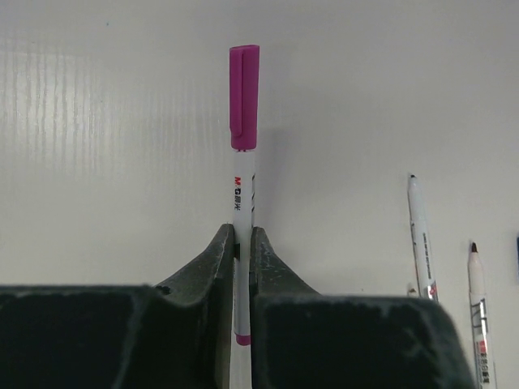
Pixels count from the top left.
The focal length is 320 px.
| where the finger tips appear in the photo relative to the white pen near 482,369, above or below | above |
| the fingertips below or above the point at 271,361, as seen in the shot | above |
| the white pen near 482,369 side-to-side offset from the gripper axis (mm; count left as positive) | -21 |
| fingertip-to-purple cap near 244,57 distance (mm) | 78 |
